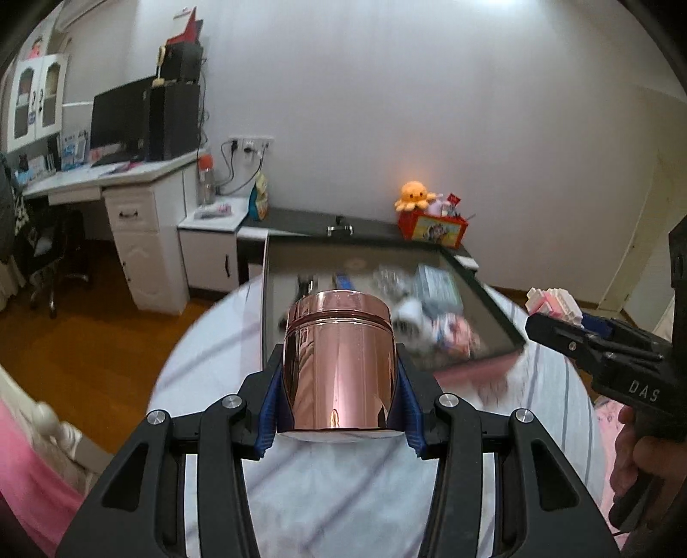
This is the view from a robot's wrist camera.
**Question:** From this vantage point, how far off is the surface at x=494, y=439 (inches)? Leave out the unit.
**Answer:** 2.3

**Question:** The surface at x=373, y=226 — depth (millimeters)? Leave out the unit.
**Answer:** 1365

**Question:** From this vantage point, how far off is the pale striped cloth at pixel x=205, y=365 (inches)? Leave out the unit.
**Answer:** 9.0

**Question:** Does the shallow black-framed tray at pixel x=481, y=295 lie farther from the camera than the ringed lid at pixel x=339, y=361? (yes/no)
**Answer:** Yes

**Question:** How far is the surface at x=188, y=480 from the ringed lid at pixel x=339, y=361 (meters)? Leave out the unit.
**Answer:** 0.178

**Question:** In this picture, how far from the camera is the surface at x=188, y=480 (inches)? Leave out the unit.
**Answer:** 5.3

